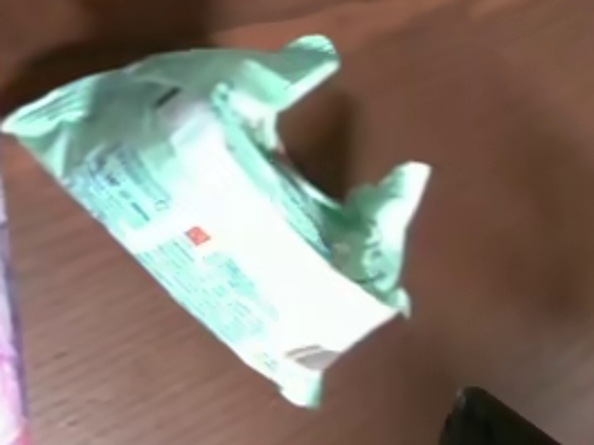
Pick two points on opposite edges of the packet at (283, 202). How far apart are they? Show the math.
Actual span ~ 9.2 cm
Edge pixels: (141, 62), (396, 313)
Apparent span = sqrt((396 - 141)**2 + (313 - 62)**2) = 358 px
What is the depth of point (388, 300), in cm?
19.2
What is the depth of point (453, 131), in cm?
26.0
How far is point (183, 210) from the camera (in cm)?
17.1
